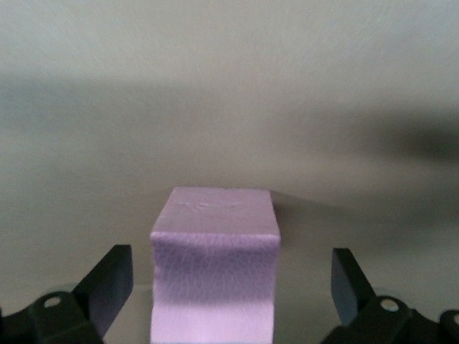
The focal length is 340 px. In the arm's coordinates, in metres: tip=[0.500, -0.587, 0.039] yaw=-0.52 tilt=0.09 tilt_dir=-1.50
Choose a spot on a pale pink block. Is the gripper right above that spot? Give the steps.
Pale pink block: at (216, 275)
Where the gripper would land: (232, 265)
Offset right in the picture ≈ -0.007 m
Offset up in the picture ≈ 0.003 m
Picture right, in the arm's axes = (cos(yaw), sin(yaw)) = (cos(-0.52), sin(-0.52)) = (0.868, -0.497)
Picture up, in the arm's axes = (-sin(yaw), cos(yaw)) = (0.497, 0.868)
Move = offset right × picture right + offset up × picture up = -0.007 × (0.868, -0.497) + 0.003 × (0.497, 0.868) = (-0.005, 0.006) m
Target = tip + move = (0.500, -0.587) + (-0.005, 0.006) = (0.495, -0.581) m
Length of the move = √((-0.005)² + 0.006²) = 0.008 m
Lined up (within 0.02 m)? 0.008 < 0.02, so yes
